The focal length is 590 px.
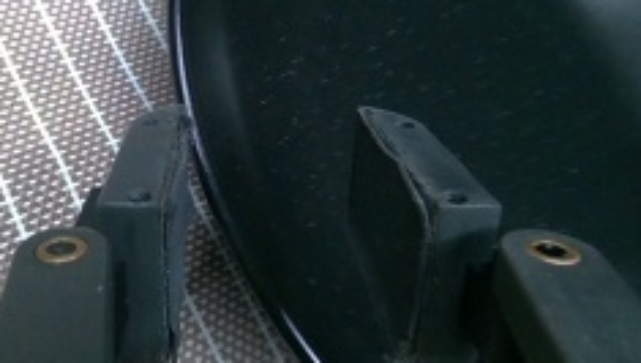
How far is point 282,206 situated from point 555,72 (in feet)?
0.403

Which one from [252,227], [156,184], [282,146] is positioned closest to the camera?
[156,184]

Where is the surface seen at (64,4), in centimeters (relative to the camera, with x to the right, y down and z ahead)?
(-6.1, -4.2, 13.2)

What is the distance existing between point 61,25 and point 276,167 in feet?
0.205

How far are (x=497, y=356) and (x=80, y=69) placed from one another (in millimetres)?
105

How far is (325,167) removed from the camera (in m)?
0.132

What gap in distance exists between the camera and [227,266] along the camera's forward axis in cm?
13.1

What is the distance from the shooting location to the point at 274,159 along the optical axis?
0.120 meters

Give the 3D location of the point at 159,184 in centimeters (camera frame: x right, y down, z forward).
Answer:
(-2.2, 0.0, 7.8)

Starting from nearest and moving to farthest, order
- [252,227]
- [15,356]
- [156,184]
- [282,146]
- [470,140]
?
[15,356]
[156,184]
[252,227]
[282,146]
[470,140]

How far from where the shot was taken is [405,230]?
3.17 inches

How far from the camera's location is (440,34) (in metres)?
0.180

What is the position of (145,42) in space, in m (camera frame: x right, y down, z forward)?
(-0.043, -0.035, 0.141)

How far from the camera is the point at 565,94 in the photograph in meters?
0.198

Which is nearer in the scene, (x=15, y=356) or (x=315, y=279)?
(x=15, y=356)

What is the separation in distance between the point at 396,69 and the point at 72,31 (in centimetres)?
8.7

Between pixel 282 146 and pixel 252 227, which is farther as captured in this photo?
pixel 282 146

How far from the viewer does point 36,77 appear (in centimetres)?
12.2

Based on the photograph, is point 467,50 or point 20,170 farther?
point 467,50

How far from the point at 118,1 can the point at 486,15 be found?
11.5 centimetres

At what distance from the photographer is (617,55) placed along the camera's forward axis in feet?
0.686

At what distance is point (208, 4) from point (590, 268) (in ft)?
0.278

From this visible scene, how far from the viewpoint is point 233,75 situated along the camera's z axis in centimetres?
12.1
